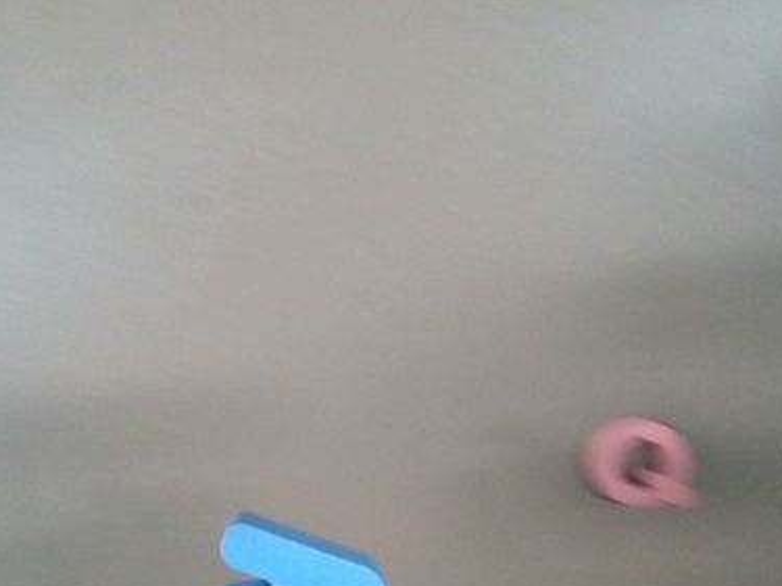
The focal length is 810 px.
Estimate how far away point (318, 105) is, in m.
0.29
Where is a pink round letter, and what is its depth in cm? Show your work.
Location: (651, 484)
Opposite edges: (584, 462), (693, 462)
Span in pixels = 693 - 584 = 109 px
Physical span ≈ 3.9 cm
Depth = focal length × physical span / span in pixels = 810 × 3.9 / 109 = 29.0 cm
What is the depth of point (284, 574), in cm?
14.4
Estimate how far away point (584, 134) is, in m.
0.28
